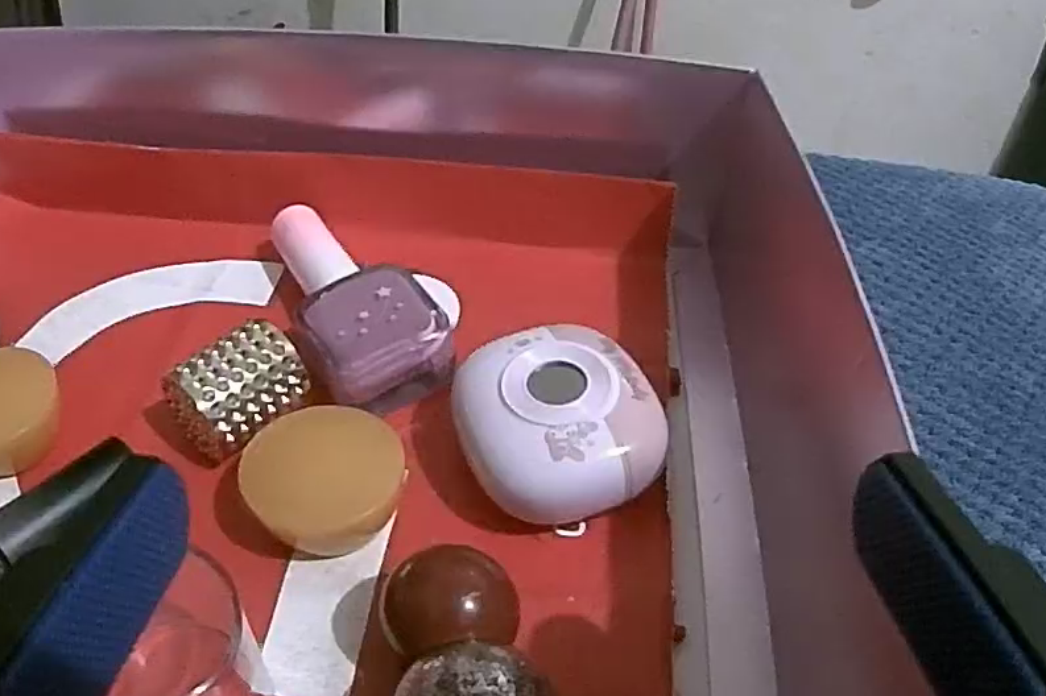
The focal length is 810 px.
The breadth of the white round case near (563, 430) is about 4 cm.
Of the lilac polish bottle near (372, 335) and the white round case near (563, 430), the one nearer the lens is the white round case.
